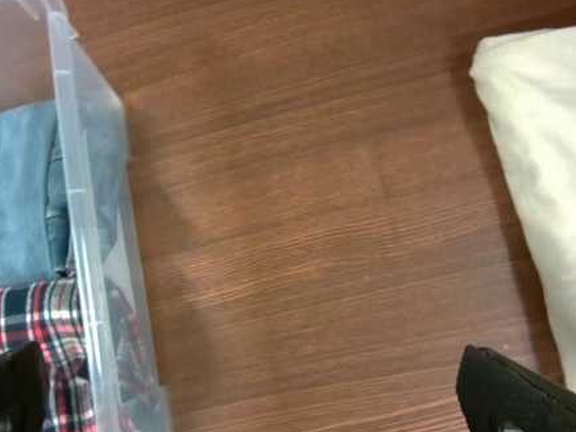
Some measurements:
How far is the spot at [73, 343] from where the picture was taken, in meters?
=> 0.304 m from the camera.
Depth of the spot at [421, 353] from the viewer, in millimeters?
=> Roughly 354 mm from the viewpoint.
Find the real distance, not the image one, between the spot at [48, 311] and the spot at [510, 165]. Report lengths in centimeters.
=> Roughly 37.7 cm.
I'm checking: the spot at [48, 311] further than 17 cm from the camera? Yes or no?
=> Yes.
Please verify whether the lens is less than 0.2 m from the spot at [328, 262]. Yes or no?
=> No.
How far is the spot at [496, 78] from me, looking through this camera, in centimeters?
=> About 35.3 cm.
